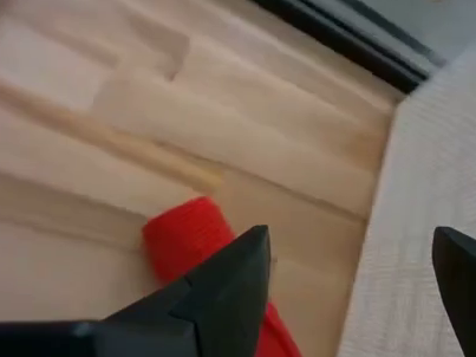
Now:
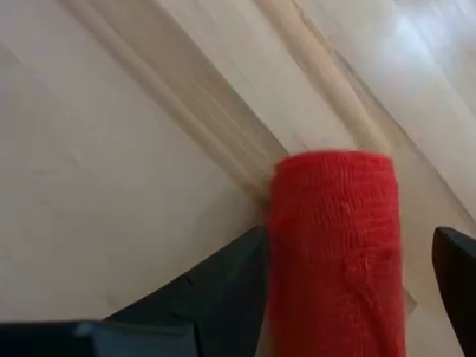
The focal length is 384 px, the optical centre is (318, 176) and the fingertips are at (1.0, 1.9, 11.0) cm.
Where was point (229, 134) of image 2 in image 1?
[101, 225]
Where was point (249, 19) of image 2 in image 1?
[80, 151]
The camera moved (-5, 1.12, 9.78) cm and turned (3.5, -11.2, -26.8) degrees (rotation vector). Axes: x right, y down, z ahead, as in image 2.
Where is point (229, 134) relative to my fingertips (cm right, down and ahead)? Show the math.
In image 1: (101, 225)
Lens distortion: small
Without the rotation = (101, 225) rotated by (-3.5, 11.2, 26.8) degrees = (185, 164)
Parallax in x = 185 - 229 = -44 px
Pixels from centre = 185 - 318 = -133 px
Depth = (focal length * move right - pixels from centre * move ahead) / parallax = (384 * (-5) - (-133) * 9.78) / (-44) = (-1920 - (-1300.74)) / (-44) = -619.26 / (-44) = 14.1 cm
Right of the camera = (x - centre x) * depth / focal length = (229 - 318) * 14.1 / 384 = -3.3 cm
Down from the camera = (y - centre y) * depth / focal length = (134 - 176) * 14.1 / 384 = -1.5 cm
Offset = (right, down, depth) - fingertips = (-3.3, -1.5, 14.1) - (1.0, 1.9, 11.0) = (-4.3, -3.4, 3.1) cm
Between the fingers? no
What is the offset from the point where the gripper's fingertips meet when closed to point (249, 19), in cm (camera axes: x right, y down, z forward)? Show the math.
In image 1: (80, 151)
Lens distortion: small
Without the rotation = (80, 151) rotated by (-3.5, 11.2, 26.8) degrees = (200, 97)
Parallax in y = 97 - 19 = 78 px
Pixels from centre = 97 - 176 = -79 px
Depth = (focal length * move down - pixels from centre * move ahead) / parallax = (384 * 1.12 - (-79) * 9.78) / 78 = (430.08 - (-772.62)) / 78 = 1202.7 / 78 = 15.4 cm
Right of the camera = (x - centre x) * depth / focal length = (249 - 318) * 15.4 / 384 = -2.8 cm
Down from the camera = (y - centre y) * depth / focal length = (19 - 176) * 15.4 / 384 = -6.3 cm
Offset = (right, down, depth) - fingertips = (-2.8, -6.3, 15.4) - (1.0, 1.9, 11.0) = (-3.8, -8.2, 4.4) cm
Between the fingers? no
